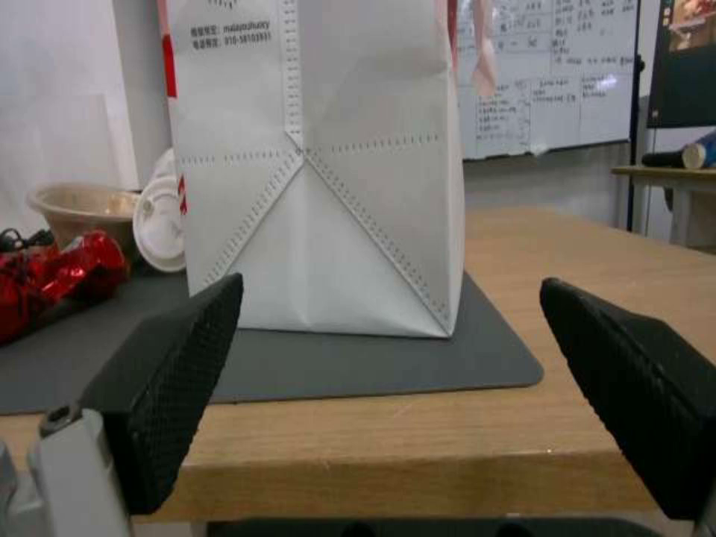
Prompt: How far away from the viewer does the point at 366,76 sit (inches)? Answer in a sentence.
Response: Its depth is about 8.3 inches.

Prompt: What's the difference between how far the point at 121,36 is and how far the point at 180,397 is from the camera (inches)? Tell me briefly.
Response: Just about 26.0 inches.

Prompt: Work out how far the point at 656,409 is from the camera's viewpoint. (in inches) Tell me briefly.
Response: 2.9 inches or so.

Prompt: how far the point at 121,36 from the point at 180,397
(in inches) Tell me briefly.
Response: Close to 34.9 inches.

Prompt: what is distance of the point at 143,412 to the camera
(in inches) Tell me briefly.
Response: Estimated at 2.7 inches.

Prompt: which is deeper the point at 155,125 or the point at 628,76
Answer in a sentence.
Response: The point at 628,76 is the farther one.

Prompt: Kindly provide the distance between the point at 155,125 and the point at 656,409. (in inches) Tell me briefly.
Response: Roughly 38.2 inches in a straight line.

